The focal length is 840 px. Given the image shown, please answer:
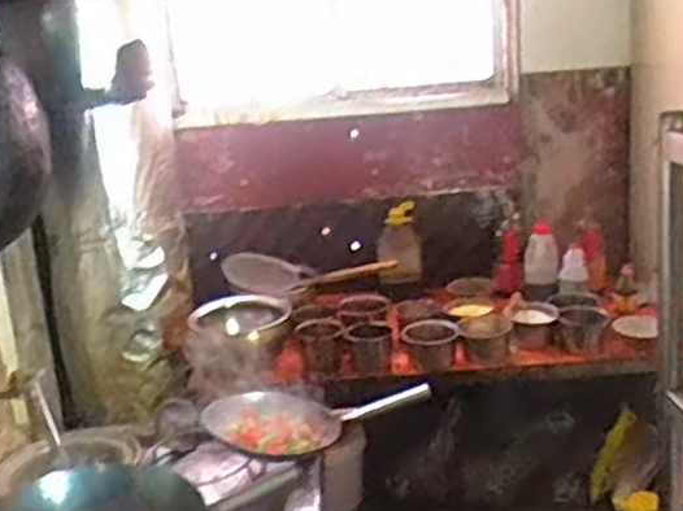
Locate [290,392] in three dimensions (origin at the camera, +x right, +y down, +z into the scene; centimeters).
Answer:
(-11.1, 29.6, 182.5)

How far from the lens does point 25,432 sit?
1.988m

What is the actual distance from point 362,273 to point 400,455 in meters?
0.548

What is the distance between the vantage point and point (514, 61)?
8.236 ft

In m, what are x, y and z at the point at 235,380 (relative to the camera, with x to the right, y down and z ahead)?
(-0.221, 0.262, 1.763)

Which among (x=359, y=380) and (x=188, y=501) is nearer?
(x=188, y=501)

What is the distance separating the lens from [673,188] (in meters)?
1.287

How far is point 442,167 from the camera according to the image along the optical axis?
8.474 ft

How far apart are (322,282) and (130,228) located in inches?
22.83

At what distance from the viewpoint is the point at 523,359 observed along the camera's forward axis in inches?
89.71

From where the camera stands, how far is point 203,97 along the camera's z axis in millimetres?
2568

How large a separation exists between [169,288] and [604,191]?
1.305 m

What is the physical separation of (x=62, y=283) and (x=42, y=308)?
120 mm

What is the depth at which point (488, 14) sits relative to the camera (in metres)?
2.460

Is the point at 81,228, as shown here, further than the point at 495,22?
No

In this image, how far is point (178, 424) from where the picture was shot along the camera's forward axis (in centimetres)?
190.3

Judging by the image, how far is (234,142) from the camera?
2.597 meters

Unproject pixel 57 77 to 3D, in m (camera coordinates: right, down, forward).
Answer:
(-0.732, -0.460, 2.160)

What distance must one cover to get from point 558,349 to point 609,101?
734 mm

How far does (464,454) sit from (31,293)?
4.283ft

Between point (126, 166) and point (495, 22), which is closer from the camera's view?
point (126, 166)

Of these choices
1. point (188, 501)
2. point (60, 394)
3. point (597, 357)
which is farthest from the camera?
point (60, 394)

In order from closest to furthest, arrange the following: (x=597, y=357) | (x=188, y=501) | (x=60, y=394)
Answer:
(x=188, y=501) → (x=597, y=357) → (x=60, y=394)
